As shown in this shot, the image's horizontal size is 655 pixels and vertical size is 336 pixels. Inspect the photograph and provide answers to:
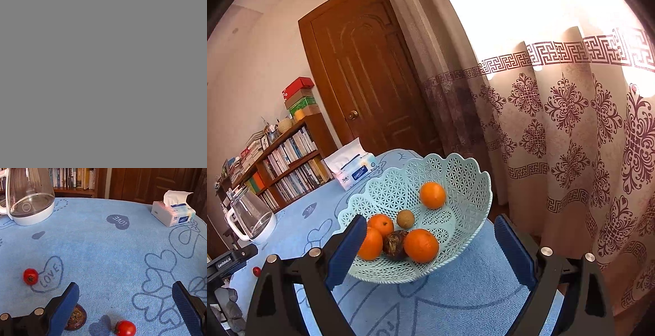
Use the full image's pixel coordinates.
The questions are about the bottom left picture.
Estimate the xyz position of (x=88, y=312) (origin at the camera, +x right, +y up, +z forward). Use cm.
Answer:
(-2.5, -8.9, 18.7)

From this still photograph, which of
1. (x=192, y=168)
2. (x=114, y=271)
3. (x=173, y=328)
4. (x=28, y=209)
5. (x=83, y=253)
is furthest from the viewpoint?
(x=192, y=168)

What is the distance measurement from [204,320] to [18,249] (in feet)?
1.086

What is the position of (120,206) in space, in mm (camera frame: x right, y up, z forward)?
(56, 152, 439)

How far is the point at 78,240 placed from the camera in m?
0.303

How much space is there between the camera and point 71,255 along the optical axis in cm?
26.8

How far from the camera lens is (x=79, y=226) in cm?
34.4

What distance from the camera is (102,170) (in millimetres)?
1046

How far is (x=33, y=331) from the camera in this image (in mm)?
58

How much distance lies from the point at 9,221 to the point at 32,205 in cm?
11.7

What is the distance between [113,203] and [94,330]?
1.323ft

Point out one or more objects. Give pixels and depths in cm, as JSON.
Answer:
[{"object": "bench", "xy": [104, 244], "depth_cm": 29.6}, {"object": "dark wrinkled fruit", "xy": [76, 318], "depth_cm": 16.2}]

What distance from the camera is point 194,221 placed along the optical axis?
1.318ft

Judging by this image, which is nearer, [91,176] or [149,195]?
[91,176]

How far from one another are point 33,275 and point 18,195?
0.788 feet

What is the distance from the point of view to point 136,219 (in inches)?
15.11

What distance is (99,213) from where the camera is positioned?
0.397 meters

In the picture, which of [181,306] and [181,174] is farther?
[181,174]
